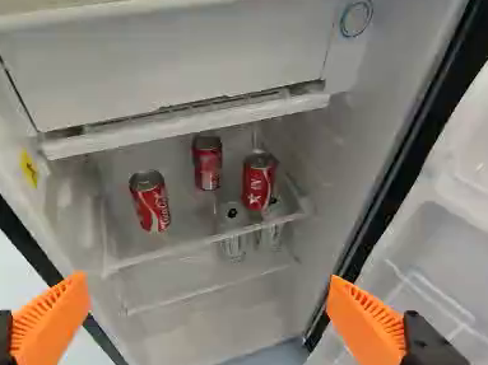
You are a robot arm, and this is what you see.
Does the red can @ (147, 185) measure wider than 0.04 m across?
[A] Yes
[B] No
A

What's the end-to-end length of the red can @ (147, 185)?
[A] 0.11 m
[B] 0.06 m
A

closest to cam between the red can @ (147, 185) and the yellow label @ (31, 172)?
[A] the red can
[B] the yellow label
B

